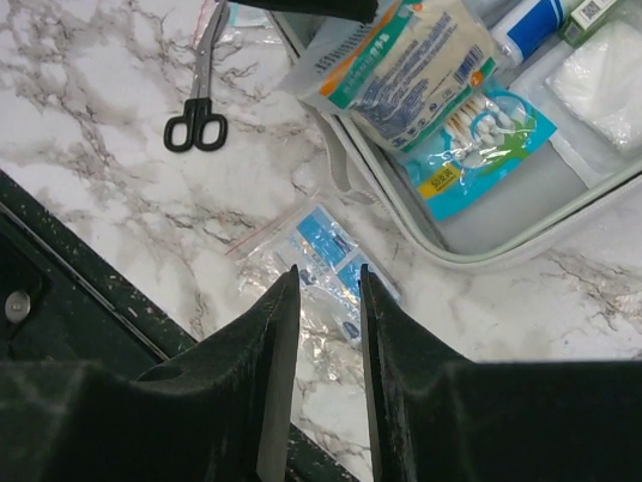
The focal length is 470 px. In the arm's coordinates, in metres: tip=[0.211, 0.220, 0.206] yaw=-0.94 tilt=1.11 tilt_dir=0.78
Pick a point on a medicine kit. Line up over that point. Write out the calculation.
Medicine kit: at (597, 125)
Going straight down, the gripper lands at: (421, 303)
Offset right in the image ≈ 0.118 m
Offset up in the image ≈ 0.104 m
Image right, in the arm's axes = (cos(yaw), sin(yaw)) = (cos(-0.94), sin(-0.94)) = (0.590, -0.808)
Image up, in the arm's axes = (-sin(yaw), cos(yaw)) = (0.808, 0.590)
Move = offset right × image right + offset up × image up = 0.118 × (0.590, -0.808) + 0.104 × (0.808, 0.590) = (0.154, -0.034) m
New position = tip + move = (0.211, 0.220) + (0.154, -0.034) = (0.365, 0.186) m
Length of the move = √(0.154² + (-0.034)²) = 0.158 m
Lined up before the move (within 0.02 m)? 0.158 ≥ 0.02, so no
